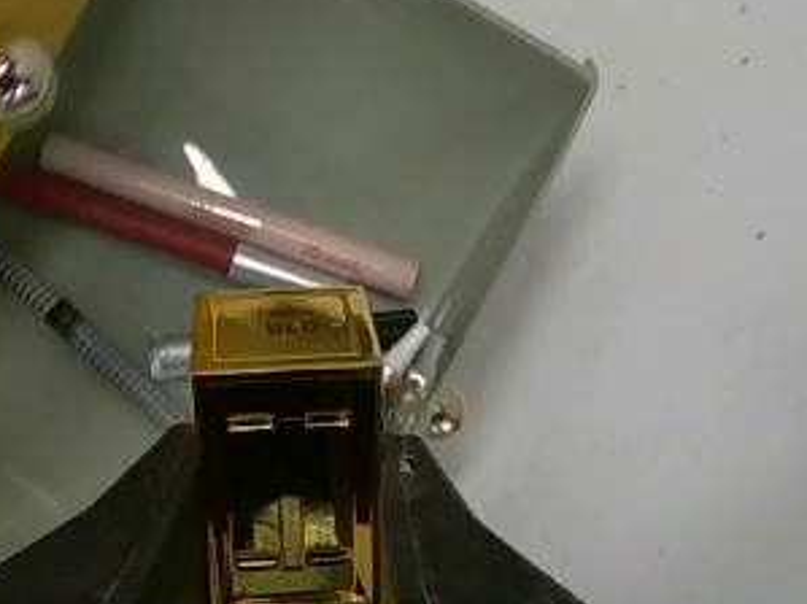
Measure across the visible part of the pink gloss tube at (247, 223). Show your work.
True size: about 13.0 cm
Opposite edges: (41, 151), (415, 283)
Apparent size = sqrt((415 - 41)^2 + (283 - 151)^2) = 397 px
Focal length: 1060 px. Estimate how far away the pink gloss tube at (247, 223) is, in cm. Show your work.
Depth = focal length * true size / apparent size = 1060 * 13.0 / 397 = 34.7 cm
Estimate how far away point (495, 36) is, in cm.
31.7
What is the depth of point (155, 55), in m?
0.355
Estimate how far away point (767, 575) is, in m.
0.374
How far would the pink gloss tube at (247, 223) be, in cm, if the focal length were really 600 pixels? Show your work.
Depth = focal length * true size / apparent size = 600 * 13.0 / 397 = 19.6 cm
